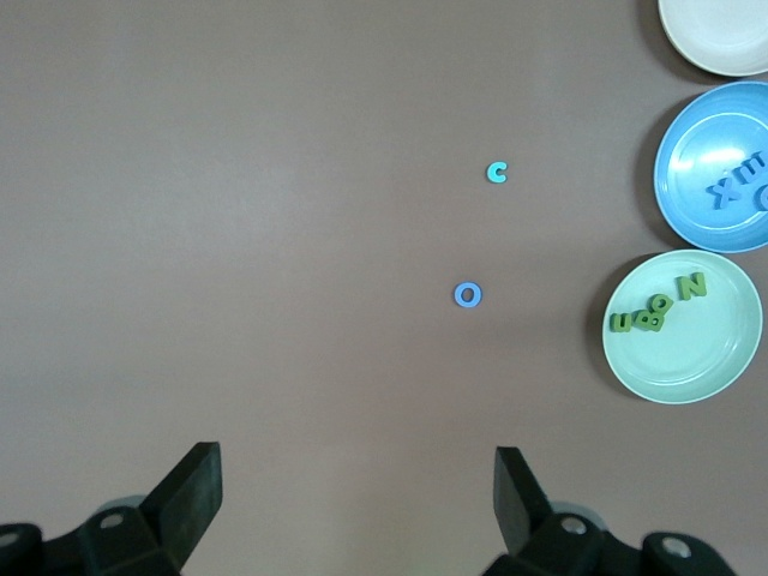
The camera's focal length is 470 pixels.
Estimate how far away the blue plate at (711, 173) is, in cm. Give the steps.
Physical span ≈ 18.8 cm
Edge pixels: (711, 90), (711, 250)
Span in the image = 250 - 90 = 160 px
Depth = focal length · physical span / span in the image = 470 · 18.8 / 160 = 55.2 cm
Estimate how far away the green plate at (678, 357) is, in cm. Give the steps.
Physical span ≈ 19.8 cm
Edge pixels: (682, 250), (682, 402)
Span in the image = 402 - 250 = 152 px
Depth = focal length · physical span / span in the image = 470 · 19.8 / 152 = 61.2 cm
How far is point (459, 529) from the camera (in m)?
0.654
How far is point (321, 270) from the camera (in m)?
0.600
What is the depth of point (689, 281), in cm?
57.9
